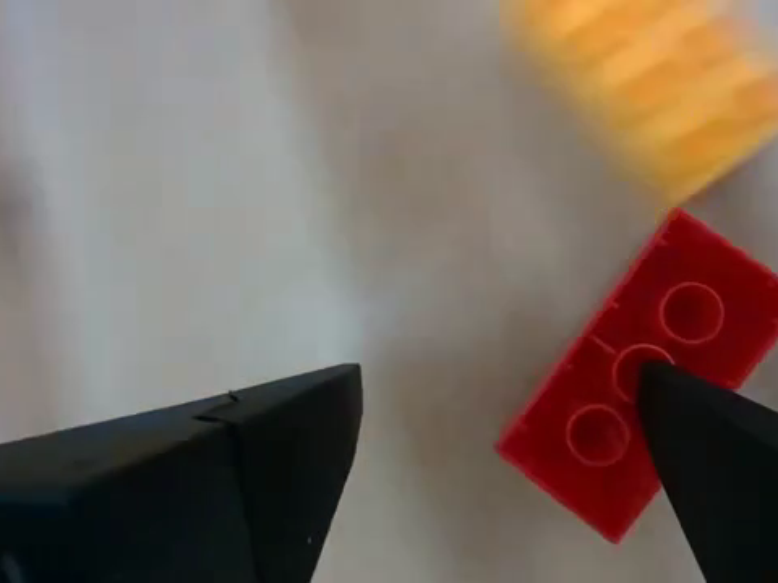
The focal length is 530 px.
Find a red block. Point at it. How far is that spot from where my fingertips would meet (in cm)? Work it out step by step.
Where the fingertips would meet: pixel (501, 388), depth ≈ 11.0 cm
Red block: pixel (701, 308), depth ≈ 10.8 cm
Ahead = object depth - fingertip depth = 10.8 - 11.0 = -0.2 cm
Right of the fingertips ≈ 4.1 cm
Down from the fingertips ≈ -1.7 cm
Distance = √(ahead² + right² + down²) = √((-0.2)² + 4.1² + (-1.7)²) = 4.4 cm
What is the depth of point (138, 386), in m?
0.146
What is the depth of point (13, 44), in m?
0.150
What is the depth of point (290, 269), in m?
0.138
